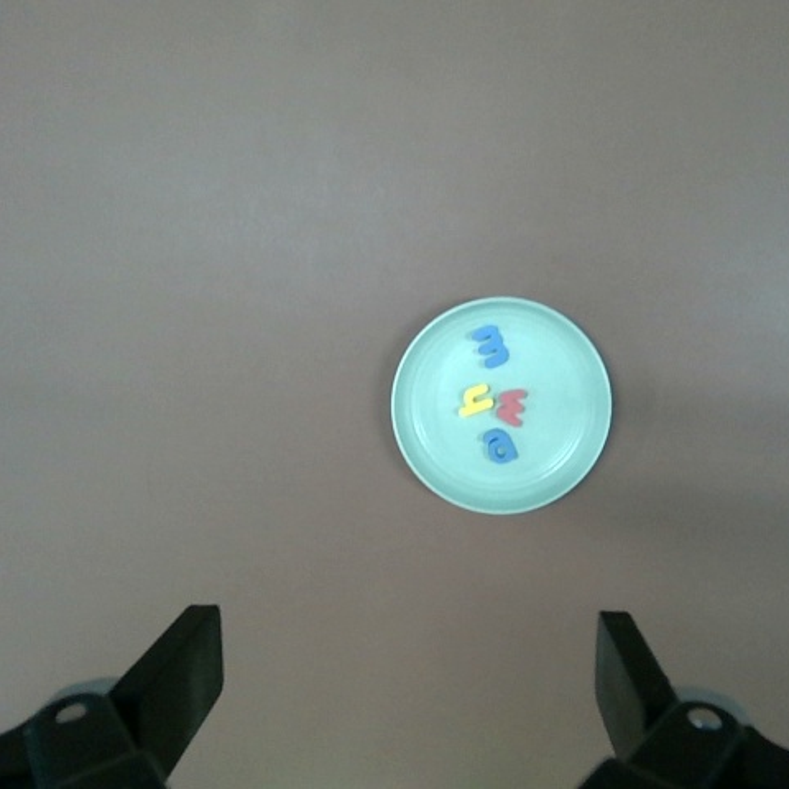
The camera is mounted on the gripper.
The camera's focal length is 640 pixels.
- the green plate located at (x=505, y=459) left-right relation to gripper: right
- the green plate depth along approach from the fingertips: 440 mm
